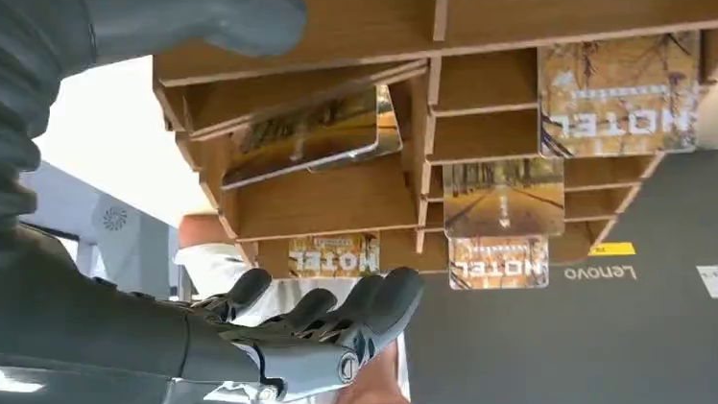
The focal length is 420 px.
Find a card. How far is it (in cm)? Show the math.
Location: (619, 86)
Endpoints: (540, 97), (699, 92)
Size in pixels = sqrt((699 - 540)^2 + (97 - 92)^2) = 159 px
Actual size: about 5.5 cm
Depth = focal length * actual size / size in pixels = 420 * 5.5 / 159 = 14.5 cm
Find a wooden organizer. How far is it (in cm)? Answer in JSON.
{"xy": [442, 45], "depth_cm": 13.6}
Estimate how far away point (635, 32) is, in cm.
13.4
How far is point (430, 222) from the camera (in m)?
0.217
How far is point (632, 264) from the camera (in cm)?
36.4
